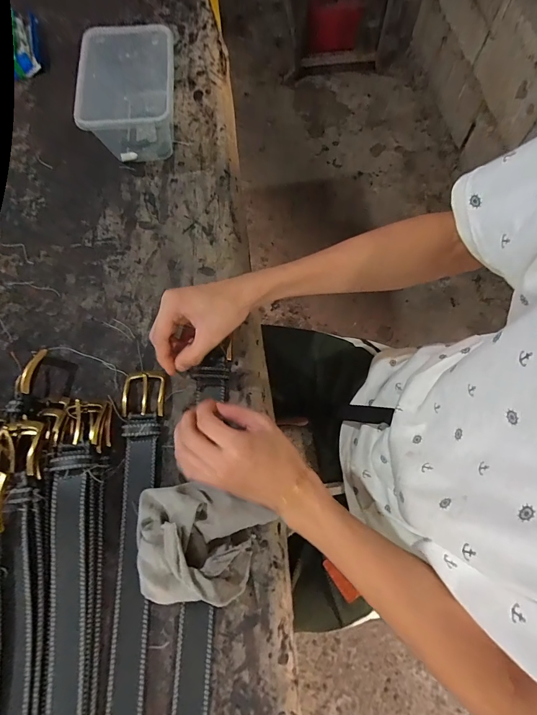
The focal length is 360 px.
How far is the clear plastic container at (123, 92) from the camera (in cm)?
49.0
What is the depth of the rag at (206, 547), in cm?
33.8
